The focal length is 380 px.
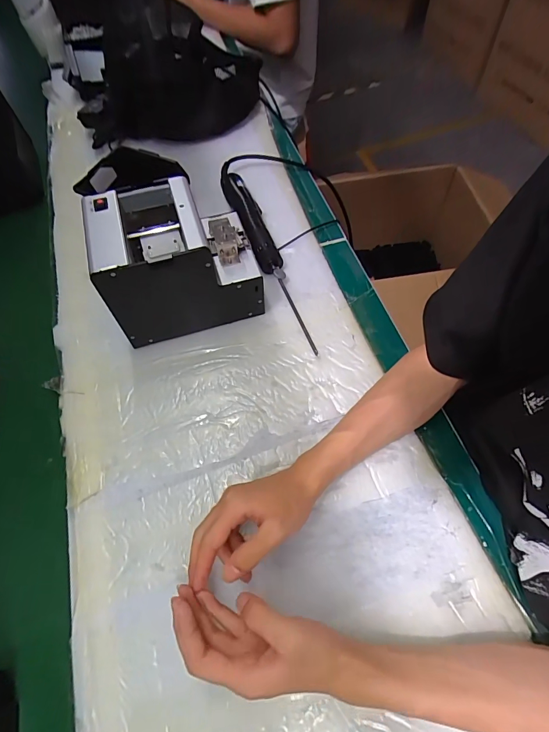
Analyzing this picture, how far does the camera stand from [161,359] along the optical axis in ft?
1.613

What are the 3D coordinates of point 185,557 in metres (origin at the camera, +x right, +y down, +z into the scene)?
(-0.088, 0.189, 0.376)

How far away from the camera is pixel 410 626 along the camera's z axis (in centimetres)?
34.5

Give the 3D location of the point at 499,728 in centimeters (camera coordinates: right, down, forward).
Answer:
(16.3, 26.3, 27.6)

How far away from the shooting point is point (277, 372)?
479 mm

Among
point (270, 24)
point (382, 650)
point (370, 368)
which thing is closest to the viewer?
point (382, 650)

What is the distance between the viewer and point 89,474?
1.379 ft

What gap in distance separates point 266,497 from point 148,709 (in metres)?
0.200

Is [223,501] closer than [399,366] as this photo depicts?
Yes

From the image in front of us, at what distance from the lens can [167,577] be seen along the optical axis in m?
0.371

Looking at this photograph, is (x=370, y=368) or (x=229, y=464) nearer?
(x=229, y=464)

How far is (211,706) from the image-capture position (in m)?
0.323

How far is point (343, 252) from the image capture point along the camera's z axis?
1.938ft

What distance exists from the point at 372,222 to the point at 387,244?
0.126 metres

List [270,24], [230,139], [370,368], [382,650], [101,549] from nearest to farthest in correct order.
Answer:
[382,650] < [101,549] < [370,368] < [230,139] < [270,24]

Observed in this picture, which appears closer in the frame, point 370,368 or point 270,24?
point 370,368

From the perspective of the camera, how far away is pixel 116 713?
0.321 m

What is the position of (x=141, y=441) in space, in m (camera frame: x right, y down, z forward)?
(-0.154, 0.087, 0.439)

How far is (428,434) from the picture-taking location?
0.440 m

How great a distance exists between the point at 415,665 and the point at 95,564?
300mm

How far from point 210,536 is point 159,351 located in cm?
25.1

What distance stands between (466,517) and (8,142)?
0.861 m

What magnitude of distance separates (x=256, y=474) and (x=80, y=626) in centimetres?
21.2
